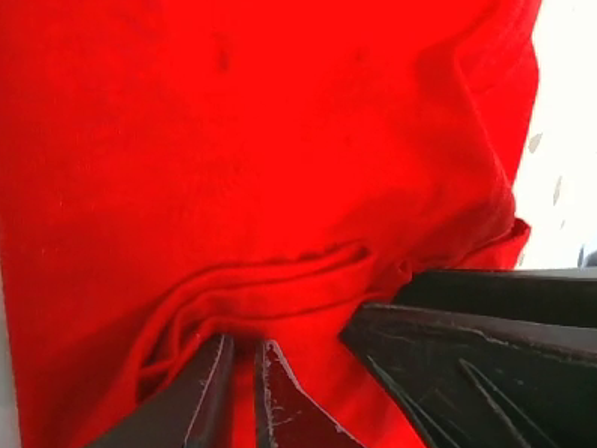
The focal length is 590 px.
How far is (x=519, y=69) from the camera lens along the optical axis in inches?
9.09

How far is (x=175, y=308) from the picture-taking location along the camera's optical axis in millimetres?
129

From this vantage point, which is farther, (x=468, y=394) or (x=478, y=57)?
(x=478, y=57)

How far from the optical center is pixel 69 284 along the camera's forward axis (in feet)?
0.364

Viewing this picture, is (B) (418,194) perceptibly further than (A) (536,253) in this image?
No

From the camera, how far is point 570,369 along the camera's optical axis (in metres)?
0.140

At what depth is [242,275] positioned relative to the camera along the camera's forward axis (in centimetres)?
14.2

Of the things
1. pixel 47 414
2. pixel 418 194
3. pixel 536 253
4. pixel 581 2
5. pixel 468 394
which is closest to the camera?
pixel 47 414

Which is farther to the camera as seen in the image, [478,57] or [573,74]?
[573,74]

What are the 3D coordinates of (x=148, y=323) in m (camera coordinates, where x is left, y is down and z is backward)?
(0.033, 0.022, -0.125)

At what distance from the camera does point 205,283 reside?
134mm

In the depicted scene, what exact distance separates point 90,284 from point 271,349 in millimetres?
46

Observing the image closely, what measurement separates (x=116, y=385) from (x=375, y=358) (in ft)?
0.255

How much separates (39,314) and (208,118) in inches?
2.10

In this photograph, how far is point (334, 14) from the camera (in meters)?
0.150

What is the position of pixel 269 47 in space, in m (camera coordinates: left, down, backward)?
(0.007, -0.041, -0.137)

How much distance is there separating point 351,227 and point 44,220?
0.087m

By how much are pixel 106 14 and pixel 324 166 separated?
0.069m

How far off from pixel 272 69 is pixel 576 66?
0.252 metres

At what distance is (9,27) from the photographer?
0.095 metres

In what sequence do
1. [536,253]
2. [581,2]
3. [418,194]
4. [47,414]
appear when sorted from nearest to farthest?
[47,414], [418,194], [581,2], [536,253]

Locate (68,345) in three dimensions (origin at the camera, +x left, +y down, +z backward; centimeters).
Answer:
(4.5, 2.4, -11.3)

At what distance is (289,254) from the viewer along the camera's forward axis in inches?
6.03
